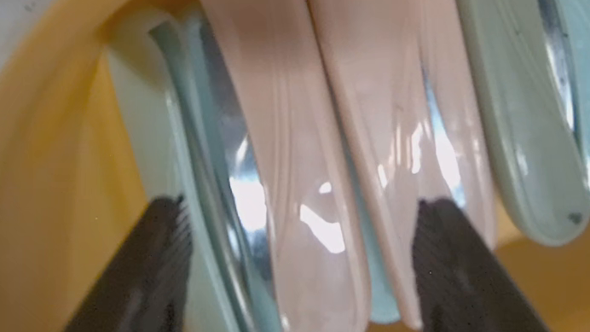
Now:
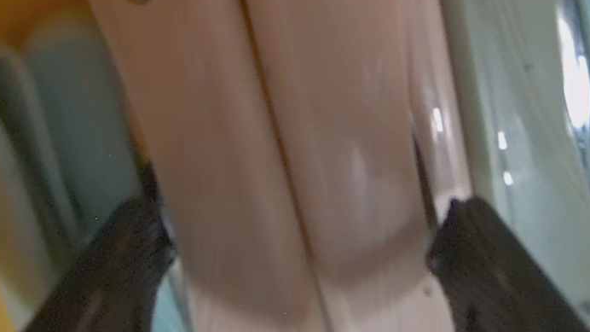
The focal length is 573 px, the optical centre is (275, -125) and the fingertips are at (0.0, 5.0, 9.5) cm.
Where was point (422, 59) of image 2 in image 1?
[437, 26]
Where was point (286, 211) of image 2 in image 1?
[335, 138]
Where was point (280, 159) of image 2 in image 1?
[330, 97]
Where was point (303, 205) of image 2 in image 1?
[347, 133]
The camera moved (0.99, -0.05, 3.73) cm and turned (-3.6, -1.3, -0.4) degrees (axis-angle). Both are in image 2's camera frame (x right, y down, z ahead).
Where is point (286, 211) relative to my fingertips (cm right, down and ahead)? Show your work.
Same point in image 1: (335, 138)
Lens distortion: small
With the camera's turn undone = (335, 138) rotated by (3.6, 1.3, 0.4) degrees = (345, 97)
Disparity in y = 97 - 211 = -114 px
Pixels from centre = 97 - (-125) = 222 px
Depth = (focal length × move down - pixels from centre × move ahead) / disparity = (573 × (-0.05) - 222 × 3.73) / (-114) = (-28.65 - 828.06) / (-114) = -856.71 / (-114) = 7.5 cm
Right of the camera ≈ 0.1 cm
Down from the camera ≈ 4.1 cm
From the fingertips = (right, down, depth) - fingertips = (0.1, 4.1, 7.5) - (0.0, 5.0, 9.5) = (0.1, -0.9, -2.0) cm
Between the fingers? maybe
